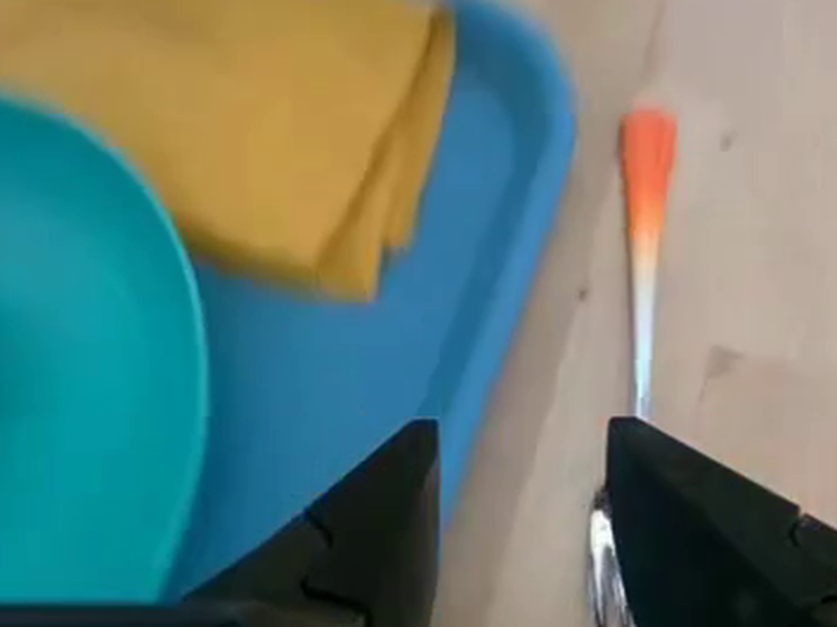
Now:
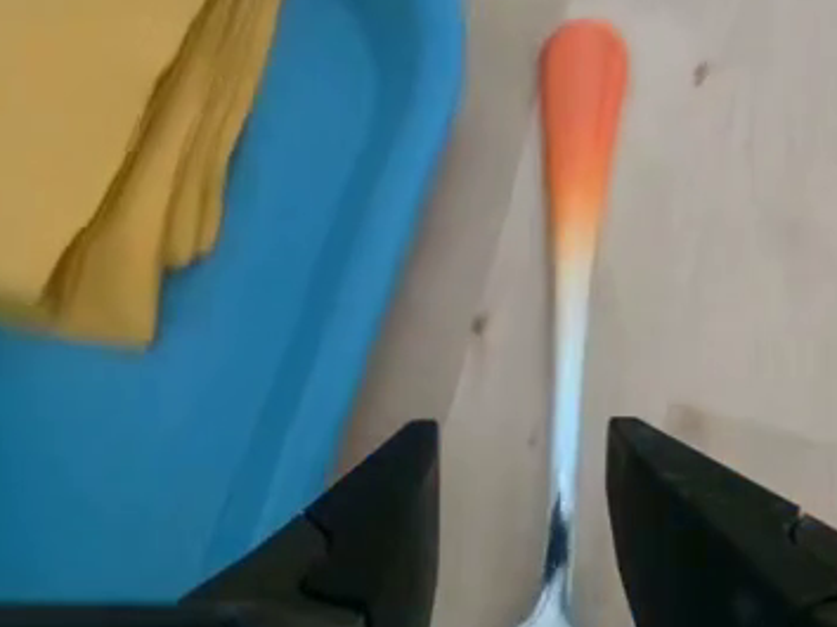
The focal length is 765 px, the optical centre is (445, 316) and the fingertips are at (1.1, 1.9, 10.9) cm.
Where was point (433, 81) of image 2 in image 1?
[559, 143]
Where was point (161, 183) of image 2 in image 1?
[383, 198]
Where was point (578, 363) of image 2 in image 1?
[649, 322]
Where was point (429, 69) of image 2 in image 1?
[552, 132]
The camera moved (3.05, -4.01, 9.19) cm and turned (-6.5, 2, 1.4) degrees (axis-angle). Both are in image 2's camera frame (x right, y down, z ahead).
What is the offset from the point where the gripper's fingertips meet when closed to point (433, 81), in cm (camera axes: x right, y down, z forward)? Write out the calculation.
Same point in image 1: (559, 143)
Lens distortion: small
Without the rotation = (559, 143) rotated by (6.5, -2, -1.4) degrees = (530, 47)
Disparity in x = 530 - 433 = 97 px
Pixels from centre = 530 - 445 = 85 px
Depth = (focal length · move right - pixels from centre · move ahead) / disparity = (765 · 3.05 - 85 · 9.19) / 97 = (2333.25 - 781.15) / 97 = 1552.1 / 97 = 16.0 cm
Right of the camera = (x - centre x) · depth / focal length = (433 - 445) · 16.0 / 765 = -0.3 cm
Down from the camera = (y - centre y) · depth / focal length = (81 - 316) · 16.0 / 765 = -4.9 cm
Offset = (right, down, depth) - fingertips = (-0.3, -4.9, 16.0) - (1.1, 1.9, 10.9) = (-1.4, -6.8, 5.1) cm
Between the fingers? no
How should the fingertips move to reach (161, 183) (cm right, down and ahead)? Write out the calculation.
Same point in image 1: (383, 198)
Lens distortion: small
Without the rotation = (383, 198) rotated by (6.5, -2, -1.4) degrees = (350, 109)
Disparity in x = 350 - 161 = 189 px
Pixels from centre = 350 - 445 = -95 px
Depth = (focal length · move right - pixels from centre · move ahead) / disparity = (765 · 3.05 - (-95) · 9.19) / 189 = (2333.25 - (-873.05)) / 189 = 3206.3 / 189 = 17.0 cm
Right of the camera = (x - centre x) · depth / focal length = (161 - 445) · 17.0 / 765 = -6.3 cm
Down from the camera = (y - centre y) · depth / focal length = (183 - 316) · 17.0 / 765 = -3.0 cm
Offset = (right, down, depth) - fingertips = (-6.3, -3.0, 17.0) - (1.1, 1.9, 10.9) = (-7.4, -4.9, 6.1) cm
Between the fingers? no
